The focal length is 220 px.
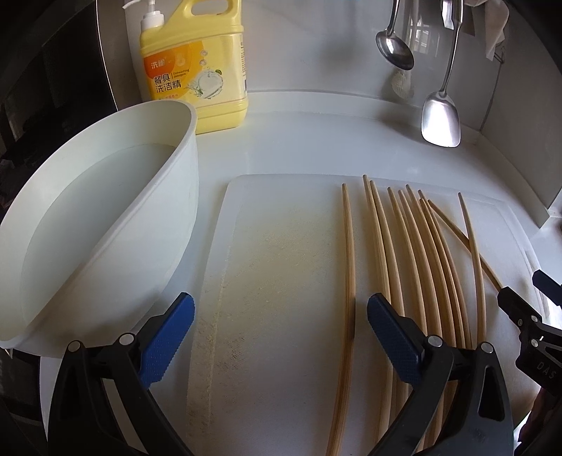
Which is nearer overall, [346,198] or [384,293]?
[384,293]

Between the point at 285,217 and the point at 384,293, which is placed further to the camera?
the point at 285,217

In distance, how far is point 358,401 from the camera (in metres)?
0.081

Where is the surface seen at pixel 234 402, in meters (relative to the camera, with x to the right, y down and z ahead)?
(-0.024, 0.086, 0.083)

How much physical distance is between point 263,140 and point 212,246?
0.551 ft

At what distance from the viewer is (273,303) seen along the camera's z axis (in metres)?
0.118

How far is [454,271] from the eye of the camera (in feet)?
0.387

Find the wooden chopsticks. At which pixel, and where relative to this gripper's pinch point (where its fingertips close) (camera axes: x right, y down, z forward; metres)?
[415,253], offset (0.097, -0.021, 0.003)

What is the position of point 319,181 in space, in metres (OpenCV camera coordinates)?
(0.034, -0.047, 0.184)

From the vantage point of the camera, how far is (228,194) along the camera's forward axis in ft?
0.573

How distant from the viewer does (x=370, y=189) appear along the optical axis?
170 millimetres

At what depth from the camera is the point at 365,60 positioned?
248mm

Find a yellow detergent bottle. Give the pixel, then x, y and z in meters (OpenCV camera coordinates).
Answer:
[197,70], at (-0.104, -0.203, 0.194)

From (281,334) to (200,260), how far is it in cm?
7.7

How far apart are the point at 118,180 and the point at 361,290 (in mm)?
245

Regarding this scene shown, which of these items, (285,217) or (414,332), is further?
(285,217)

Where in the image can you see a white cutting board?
[281, 266]

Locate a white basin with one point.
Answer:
(94,239)

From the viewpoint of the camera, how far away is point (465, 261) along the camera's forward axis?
128mm

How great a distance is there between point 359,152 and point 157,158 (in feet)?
0.768

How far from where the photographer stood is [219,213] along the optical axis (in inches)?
6.39
